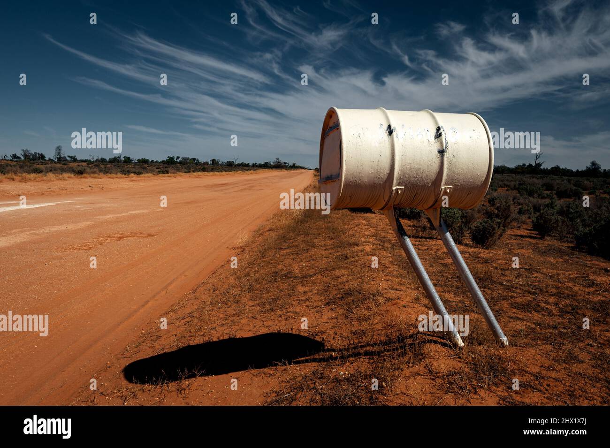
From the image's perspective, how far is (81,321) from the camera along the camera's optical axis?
5117 mm

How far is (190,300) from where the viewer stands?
5906 mm

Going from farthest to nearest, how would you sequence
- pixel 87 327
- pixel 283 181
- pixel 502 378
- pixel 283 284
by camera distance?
1. pixel 283 181
2. pixel 283 284
3. pixel 87 327
4. pixel 502 378

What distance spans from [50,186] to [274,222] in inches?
630

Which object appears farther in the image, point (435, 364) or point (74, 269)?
point (74, 269)

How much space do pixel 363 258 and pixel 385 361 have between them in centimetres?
395

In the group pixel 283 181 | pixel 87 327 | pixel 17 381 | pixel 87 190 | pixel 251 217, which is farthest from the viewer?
pixel 283 181

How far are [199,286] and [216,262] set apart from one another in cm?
166

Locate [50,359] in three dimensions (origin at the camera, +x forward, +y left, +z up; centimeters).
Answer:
(416, 321, -171)

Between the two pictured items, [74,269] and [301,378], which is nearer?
[301,378]

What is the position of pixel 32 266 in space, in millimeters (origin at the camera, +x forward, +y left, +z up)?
(7059, 5842, -916)

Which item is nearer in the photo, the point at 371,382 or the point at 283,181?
the point at 371,382

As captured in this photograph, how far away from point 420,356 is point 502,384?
2.46 feet

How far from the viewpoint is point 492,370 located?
10.5 feet

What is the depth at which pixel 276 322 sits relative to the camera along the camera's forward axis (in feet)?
15.9

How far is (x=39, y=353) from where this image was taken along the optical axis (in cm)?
428

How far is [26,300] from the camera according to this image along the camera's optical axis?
18.2 ft

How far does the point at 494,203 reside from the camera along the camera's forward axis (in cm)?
1764

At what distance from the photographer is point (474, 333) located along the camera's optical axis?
154 inches

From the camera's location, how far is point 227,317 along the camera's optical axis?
513 cm

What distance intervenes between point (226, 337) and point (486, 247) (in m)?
7.71

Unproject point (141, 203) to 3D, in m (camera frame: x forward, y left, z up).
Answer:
(16.80, 8.32, 1.05)

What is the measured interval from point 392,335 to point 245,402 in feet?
6.32
